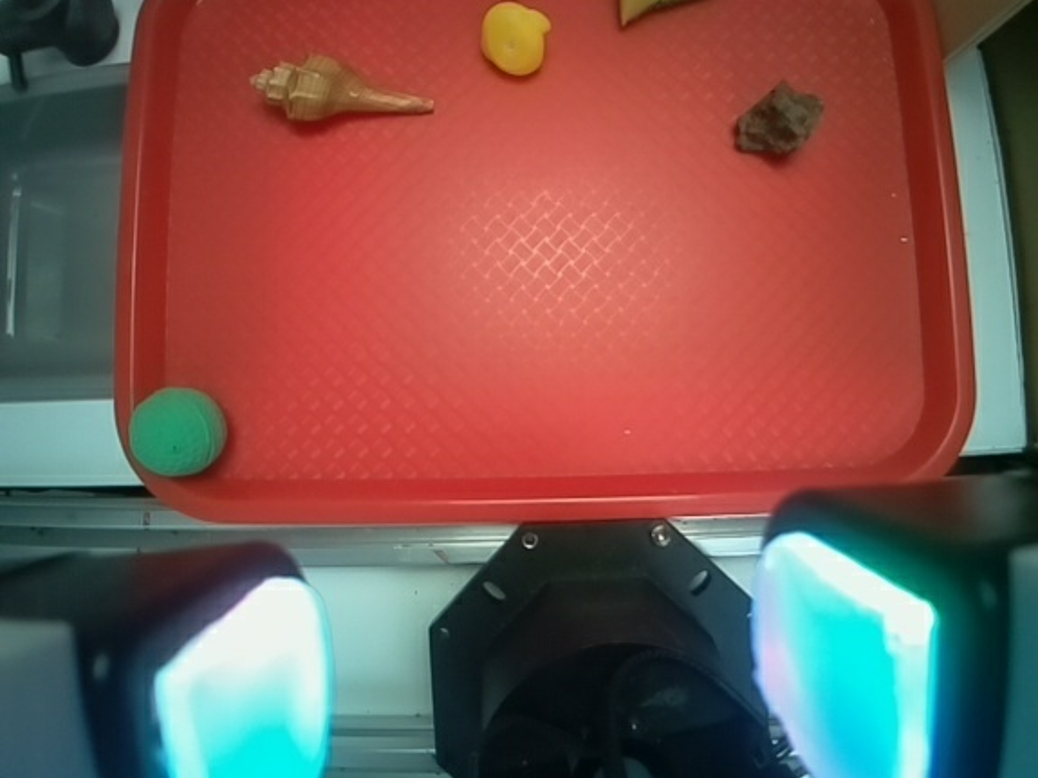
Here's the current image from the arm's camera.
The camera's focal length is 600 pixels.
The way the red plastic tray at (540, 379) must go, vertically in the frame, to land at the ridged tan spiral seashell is up.
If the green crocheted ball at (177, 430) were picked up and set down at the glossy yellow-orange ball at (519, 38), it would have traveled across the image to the right.
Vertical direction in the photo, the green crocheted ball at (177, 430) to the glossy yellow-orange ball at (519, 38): up.
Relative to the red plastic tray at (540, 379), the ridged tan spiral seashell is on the left in the image.
